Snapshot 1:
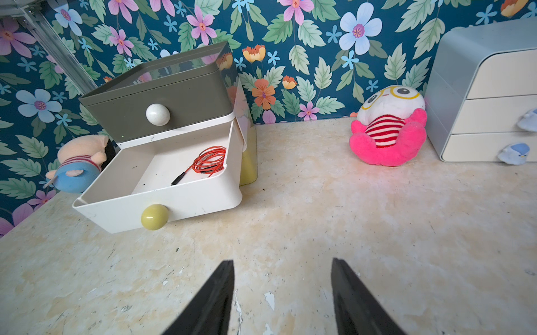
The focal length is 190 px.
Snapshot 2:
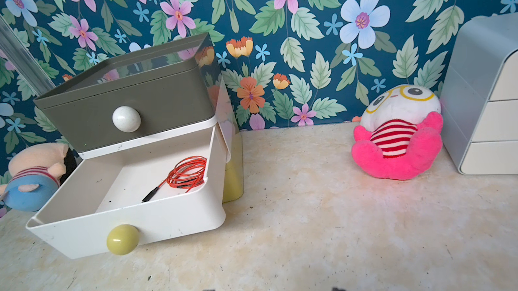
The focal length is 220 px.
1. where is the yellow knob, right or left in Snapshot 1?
left
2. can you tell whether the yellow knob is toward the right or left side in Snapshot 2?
left
